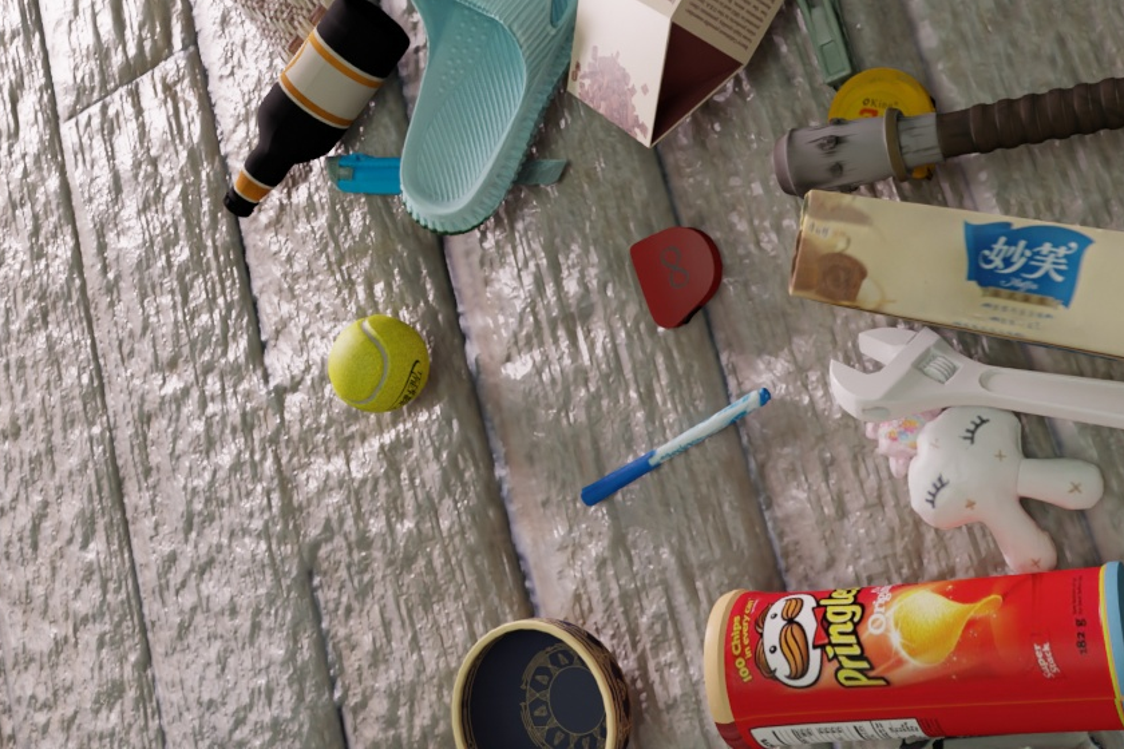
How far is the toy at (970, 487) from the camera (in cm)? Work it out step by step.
Endpoints: (865, 426), (1056, 548)
True size ≈ 12.2 cm
Size in the image = √((1056 − 865)² + (548 − 426)²) = 227 px
Focal length ≈ 1230 px
Depth = focal length × true size / size in the image = 1230 × 12.2 / 227 = 66.1 cm
